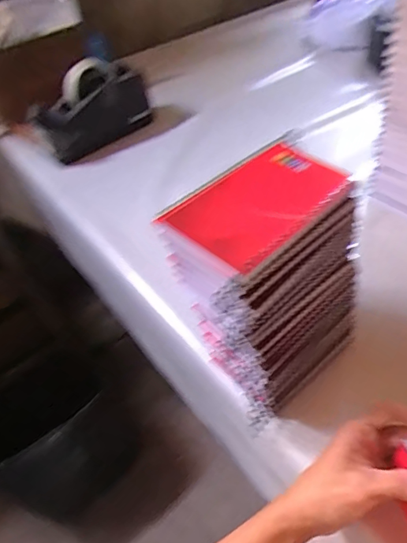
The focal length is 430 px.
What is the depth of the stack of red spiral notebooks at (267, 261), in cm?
38.4
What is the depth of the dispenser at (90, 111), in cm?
75.2
